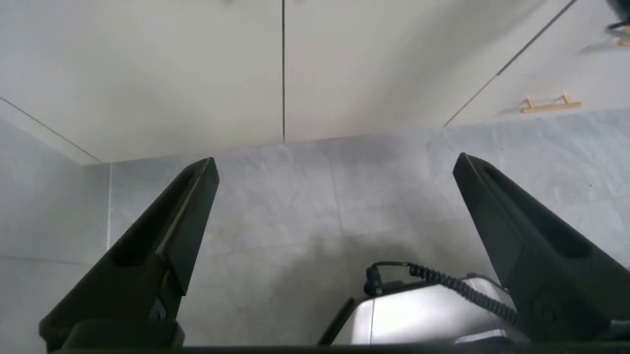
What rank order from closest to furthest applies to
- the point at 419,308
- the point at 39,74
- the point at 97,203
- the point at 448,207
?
the point at 39,74, the point at 419,308, the point at 97,203, the point at 448,207

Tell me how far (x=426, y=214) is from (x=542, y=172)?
0.364m

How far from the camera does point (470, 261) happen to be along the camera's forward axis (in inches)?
30.96

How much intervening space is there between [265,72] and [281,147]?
14.19 inches

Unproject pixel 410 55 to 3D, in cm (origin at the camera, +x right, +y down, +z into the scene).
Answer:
(14.8, -19.3, 49.3)

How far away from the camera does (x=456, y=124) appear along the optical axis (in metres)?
0.775

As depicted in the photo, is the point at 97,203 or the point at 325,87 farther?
the point at 97,203

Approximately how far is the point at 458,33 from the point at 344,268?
52.6 cm

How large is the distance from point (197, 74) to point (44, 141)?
324 millimetres

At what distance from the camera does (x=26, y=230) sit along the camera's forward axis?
50.8 centimetres

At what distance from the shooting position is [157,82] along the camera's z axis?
45.9cm

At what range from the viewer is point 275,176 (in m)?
0.807

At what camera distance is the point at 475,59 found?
52.8 cm

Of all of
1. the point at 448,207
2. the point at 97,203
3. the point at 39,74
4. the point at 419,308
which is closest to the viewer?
the point at 39,74

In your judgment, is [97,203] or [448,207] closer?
[97,203]

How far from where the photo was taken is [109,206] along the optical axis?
0.733 metres

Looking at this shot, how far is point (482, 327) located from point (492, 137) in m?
0.560

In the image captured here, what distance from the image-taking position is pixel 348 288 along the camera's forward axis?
0.741 meters

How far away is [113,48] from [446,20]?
16.59 inches

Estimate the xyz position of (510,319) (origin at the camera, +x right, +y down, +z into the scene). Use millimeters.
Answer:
(329, 229, 538)

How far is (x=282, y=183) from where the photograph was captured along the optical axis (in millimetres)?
804

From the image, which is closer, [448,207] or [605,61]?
[605,61]

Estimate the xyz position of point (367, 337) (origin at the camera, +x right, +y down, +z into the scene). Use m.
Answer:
(0.083, 0.239, 0.495)
